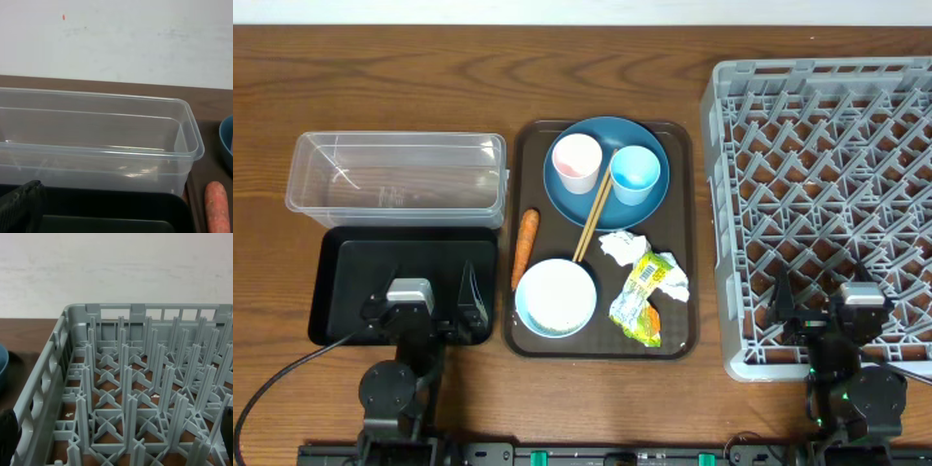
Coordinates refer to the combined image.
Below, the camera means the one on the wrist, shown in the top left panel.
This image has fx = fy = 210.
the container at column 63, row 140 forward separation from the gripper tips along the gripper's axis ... 9.3in
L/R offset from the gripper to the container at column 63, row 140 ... 5.3in to the left
